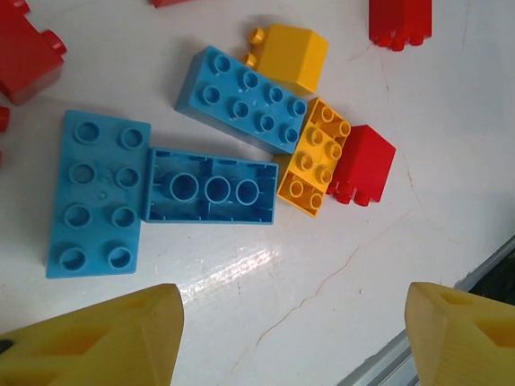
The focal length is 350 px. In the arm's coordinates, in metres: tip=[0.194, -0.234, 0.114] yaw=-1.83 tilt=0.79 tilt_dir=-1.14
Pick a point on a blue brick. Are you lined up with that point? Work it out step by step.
Blue brick: pixel (226, 95)
Spot straight below the gripper: (168, 247)
Offset right in the picture ≈ 0.022 m
Offset up in the picture ≈ 0.074 m
Picture right, in the arm's axes = (cos(yaw), sin(yaw)) = (cos(-1.83), sin(-1.83)) = (-0.256, -0.967)
Picture up, in the arm's axes = (-sin(yaw), cos(yaw)) = (0.967, -0.256)
Move = offset right * picture right + offset up * picture up = 0.022 * (-0.256, -0.967) + 0.074 * (0.967, -0.256) = (0.066, -0.040) m
New position = tip + move = (0.194, -0.234) + (0.066, -0.040) = (0.260, -0.274) m
Length of the move = sqrt(0.066^2 + (-0.040)^2) = 0.077 m
Lined up (within 0.02 m)? 0.077 >= 0.02, so no
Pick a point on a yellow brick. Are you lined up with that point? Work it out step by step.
Yellow brick: pixel (306, 171)
Spot straight below the gripper: (168, 247)
Offset right in the picture ≈ 0.068 m
Offset up in the picture ≈ 0.037 m
Picture right, in the arm's axes = (cos(yaw), sin(yaw)) = (cos(-1.83), sin(-1.83)) = (-0.256, -0.967)
Picture up, in the arm's axes = (-sin(yaw), cos(yaw)) = (0.967, -0.256)
Move = offset right * picture right + offset up * picture up = 0.068 * (-0.256, -0.967) + 0.037 * (0.967, -0.256) = (0.018, -0.075) m
New position = tip + move = (0.194, -0.234) + (0.018, -0.075) = (0.212, -0.309) m
Length of the move = sqrt(0.018^2 + (-0.075)^2) = 0.077 m
Lined up (within 0.02 m)? 0.077 >= 0.02, so no
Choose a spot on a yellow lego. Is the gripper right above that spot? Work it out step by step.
Yellow lego: pixel (288, 54)
Spot straight below the gripper: (168, 247)
Offset right in the picture ≈ 0.054 m
Offset up in the picture ≈ 0.098 m
Picture right, in the arm's axes = (cos(yaw), sin(yaw)) = (cos(-1.83), sin(-1.83)) = (-0.256, -0.967)
Picture up, in the arm's axes = (-sin(yaw), cos(yaw)) = (0.967, -0.256)
Move = offset right * picture right + offset up * picture up = 0.054 * (-0.256, -0.967) + 0.098 * (0.967, -0.256) = (0.081, -0.077) m
New position = tip + move = (0.194, -0.234) + (0.081, -0.077) = (0.275, -0.311) m
Length of the move = sqrt(0.081^2 + (-0.077)^2) = 0.112 m
Lined up (within 0.02 m)? 0.112 >= 0.02, so no
